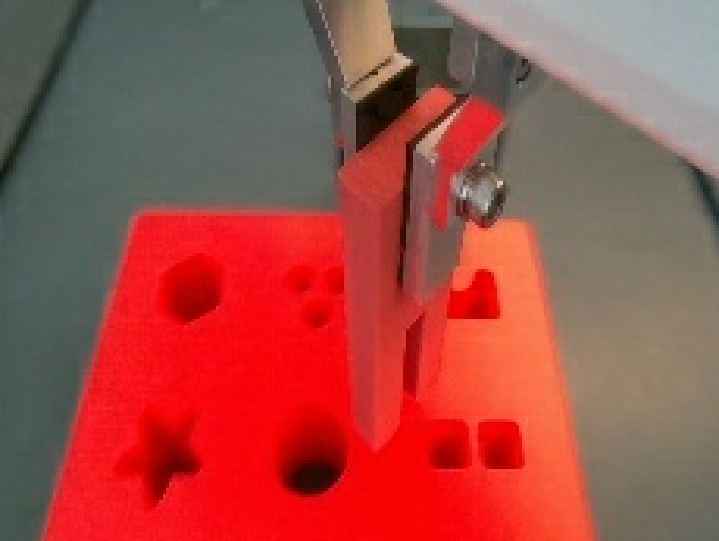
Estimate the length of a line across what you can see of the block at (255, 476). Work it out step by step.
Physical size ≈ 22.7 cm
Edge pixels: (60, 476), (579, 476)
Size in pixels = 579 − 60 = 519 px
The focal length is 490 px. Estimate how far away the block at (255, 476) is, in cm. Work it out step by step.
Depth = focal length × physical size ÷ size in pixels = 490 × 22.7 ÷ 519 = 21.4 cm
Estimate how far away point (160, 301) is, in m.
0.26
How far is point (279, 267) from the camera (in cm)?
26.5
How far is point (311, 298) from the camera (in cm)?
25.6
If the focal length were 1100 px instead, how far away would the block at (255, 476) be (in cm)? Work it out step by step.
Depth = focal length × physical size ÷ size in pixels = 1100 × 22.7 ÷ 519 = 48.1 cm
